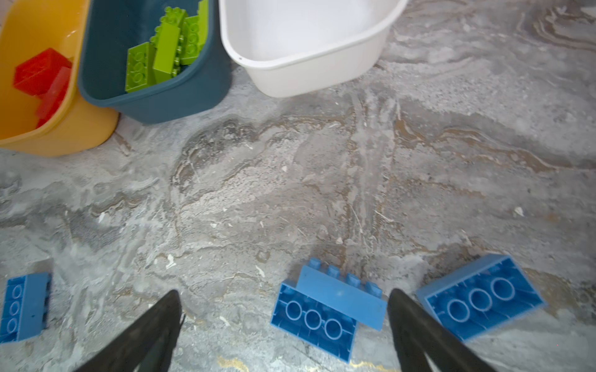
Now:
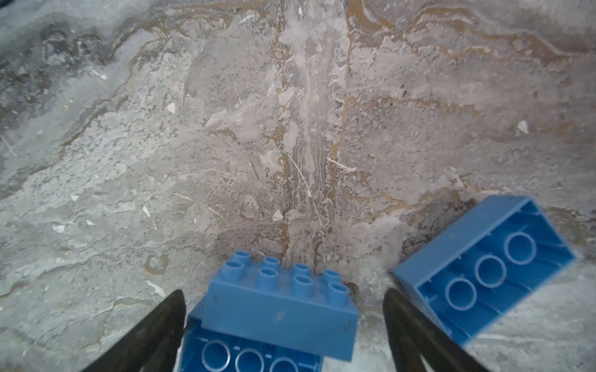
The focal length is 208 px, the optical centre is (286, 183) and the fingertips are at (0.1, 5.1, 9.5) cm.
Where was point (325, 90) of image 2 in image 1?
[377, 170]
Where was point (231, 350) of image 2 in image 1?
[302, 308]
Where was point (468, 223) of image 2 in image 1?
[468, 267]
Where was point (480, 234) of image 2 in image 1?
[472, 273]
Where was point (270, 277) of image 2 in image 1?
[335, 271]
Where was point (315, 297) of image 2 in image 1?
[362, 288]
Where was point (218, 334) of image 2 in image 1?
[297, 298]
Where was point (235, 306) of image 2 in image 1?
[315, 282]
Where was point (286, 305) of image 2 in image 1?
[344, 288]
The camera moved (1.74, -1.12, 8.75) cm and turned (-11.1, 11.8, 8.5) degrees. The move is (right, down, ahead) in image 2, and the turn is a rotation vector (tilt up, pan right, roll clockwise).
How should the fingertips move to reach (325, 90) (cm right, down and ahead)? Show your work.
In image 1: (377, 170)
Lens distortion: small, but non-square pixels can throw off triangulation
Depth by eye ≈ 12.3 cm
Right of the camera ≈ 2.4 cm
Down from the camera ≈ -5.1 cm
From the fingertips = (right, down, depth) - fingertips = (2.4, -5.1, 12.3) - (0.1, 5.1, 9.5) = (2.3, -10.2, 2.8) cm
Between the fingers? no
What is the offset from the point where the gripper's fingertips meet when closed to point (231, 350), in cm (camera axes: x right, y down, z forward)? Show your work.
In image 1: (302, 308)
Lens distortion: small
Corrected for the turn = (302, 308) rotated by (11.1, -11.8, -8.5) degrees = (273, 258)
Shift in y = 258 - 350 = -92 px
Pixels from centre = 258 - 183 = 75 px
Depth = (focal length · move down - pixels from centre · move ahead) / shift = (208 · (-1.12) - 75 · 8.75) / (-92) = (-232.96 - 656.25) / (-92) = -889.21 / (-92) = 9.7 cm
Right of the camera ≈ -2.5 cm
Down from the camera ≈ 7.2 cm
From the fingertips = (right, down, depth) - fingertips = (-2.5, 7.2, 9.7) - (0.1, 5.1, 9.5) = (-2.6, 2.1, 0.2) cm
Between the fingers? no
